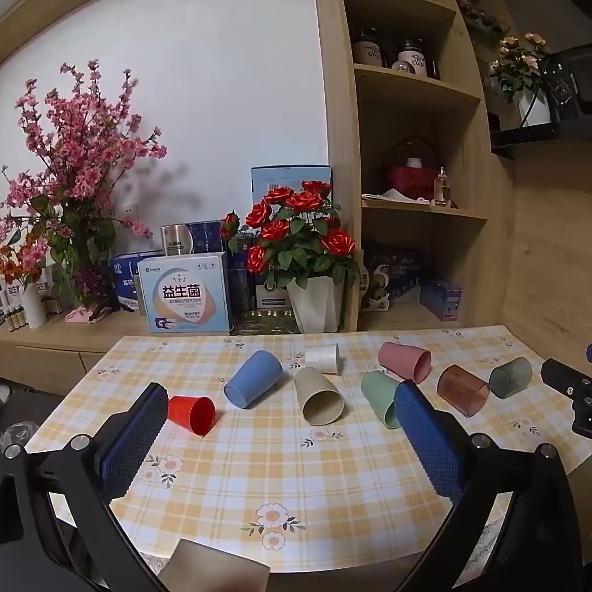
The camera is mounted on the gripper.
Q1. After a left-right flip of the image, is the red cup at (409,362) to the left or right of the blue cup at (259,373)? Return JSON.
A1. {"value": "left"}

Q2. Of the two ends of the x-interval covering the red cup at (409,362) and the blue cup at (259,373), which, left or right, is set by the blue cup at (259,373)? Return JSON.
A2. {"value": "left"}

